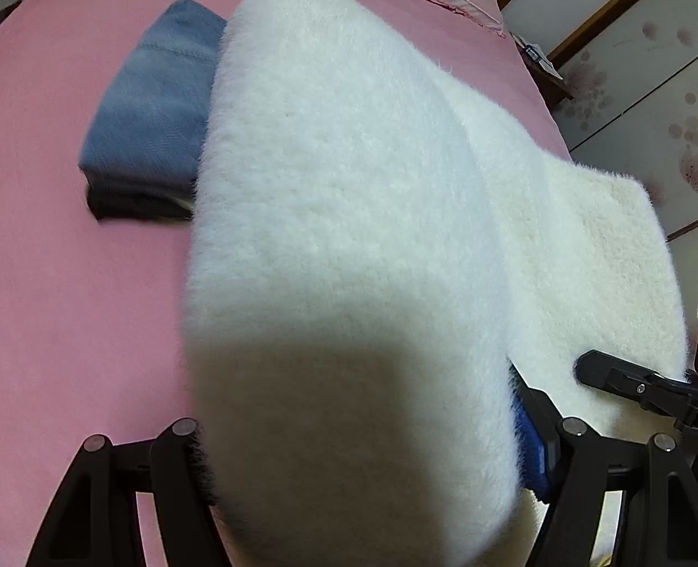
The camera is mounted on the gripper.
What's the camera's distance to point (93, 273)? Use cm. The camera is 32.1 cm from point (93, 273).
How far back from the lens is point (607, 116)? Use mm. Estimated at 1265 mm.
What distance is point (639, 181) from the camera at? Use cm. Depth: 111.5 cm.
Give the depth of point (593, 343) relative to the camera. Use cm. It's about 16.6 cm away.
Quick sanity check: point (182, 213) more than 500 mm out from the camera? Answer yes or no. no
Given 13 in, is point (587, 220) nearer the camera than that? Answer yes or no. yes
